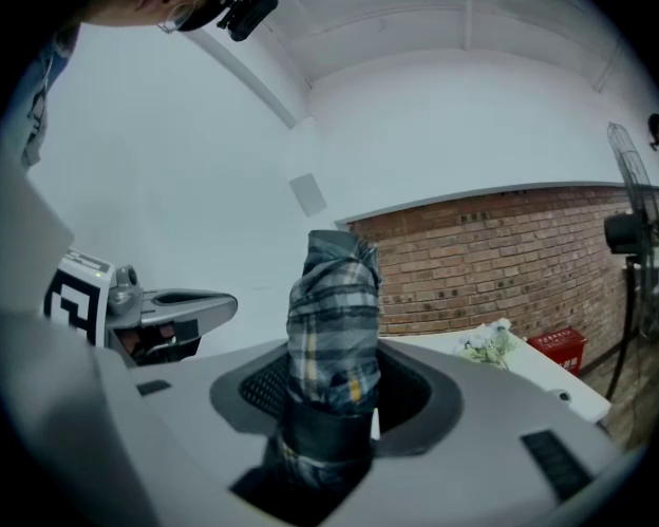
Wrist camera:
Input: Need to know if point x=313, y=123 is further from the camera than point x=432, y=192.
1. No 2. Yes
Output: 2
Input: Need to know if point x=192, y=219 is further from the camera than point x=320, y=135.
1. Yes 2. No
Output: 2
Input: Need to know if point x=211, y=151 is further from the camera than point x=434, y=179.
1. Yes 2. No
Output: 2
Input: how far away is point x=453, y=322 from the camera in this shot
1. 1313 mm 2. 2314 mm 3. 745 mm
Output: 3
